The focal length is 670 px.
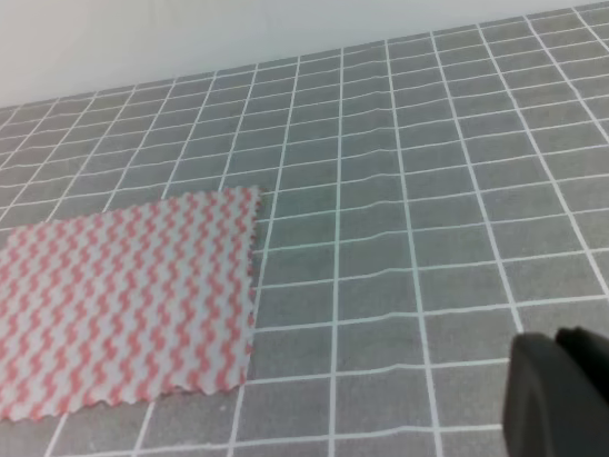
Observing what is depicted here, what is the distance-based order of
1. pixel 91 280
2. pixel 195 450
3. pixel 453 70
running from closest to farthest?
pixel 195 450 → pixel 91 280 → pixel 453 70

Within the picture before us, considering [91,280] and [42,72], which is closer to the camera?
[91,280]

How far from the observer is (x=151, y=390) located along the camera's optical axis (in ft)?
1.066

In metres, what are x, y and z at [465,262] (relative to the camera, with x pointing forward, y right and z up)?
(0.360, 0.085, -0.018)

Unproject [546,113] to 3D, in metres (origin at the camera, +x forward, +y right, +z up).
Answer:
(0.476, 0.167, 0.079)

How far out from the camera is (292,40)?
0.667m

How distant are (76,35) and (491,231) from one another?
485 mm

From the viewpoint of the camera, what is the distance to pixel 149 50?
2.233 feet

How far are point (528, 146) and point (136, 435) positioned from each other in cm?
30.1

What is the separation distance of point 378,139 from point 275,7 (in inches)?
9.02

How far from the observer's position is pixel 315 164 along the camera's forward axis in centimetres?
48.0

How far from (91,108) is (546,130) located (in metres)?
0.424

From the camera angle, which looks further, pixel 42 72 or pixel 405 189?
pixel 42 72

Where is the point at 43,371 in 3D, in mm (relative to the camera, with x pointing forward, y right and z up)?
(352, -137, -75)

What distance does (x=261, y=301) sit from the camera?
365 mm

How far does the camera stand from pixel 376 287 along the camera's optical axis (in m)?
0.357

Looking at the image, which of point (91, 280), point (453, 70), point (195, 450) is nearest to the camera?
point (195, 450)

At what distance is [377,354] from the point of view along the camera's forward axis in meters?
0.317

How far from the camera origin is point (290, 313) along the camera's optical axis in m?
0.353

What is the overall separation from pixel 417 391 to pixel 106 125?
429 millimetres

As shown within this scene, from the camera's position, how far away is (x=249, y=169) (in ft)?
1.613

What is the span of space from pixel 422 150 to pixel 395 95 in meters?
0.099

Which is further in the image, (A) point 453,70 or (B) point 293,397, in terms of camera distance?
(A) point 453,70
